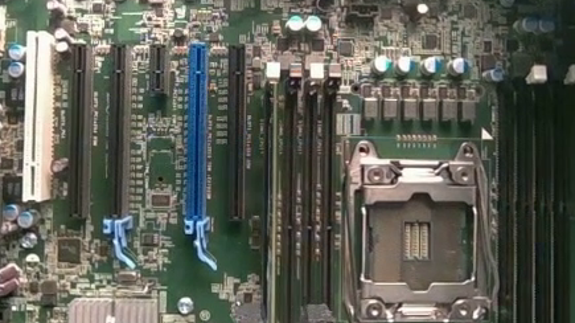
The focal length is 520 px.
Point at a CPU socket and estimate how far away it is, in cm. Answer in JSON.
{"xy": [415, 237], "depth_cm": 27.7}
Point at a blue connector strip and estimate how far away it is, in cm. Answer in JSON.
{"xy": [196, 224], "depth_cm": 26.7}
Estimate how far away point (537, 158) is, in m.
0.280
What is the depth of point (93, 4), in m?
0.280
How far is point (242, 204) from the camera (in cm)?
27.2
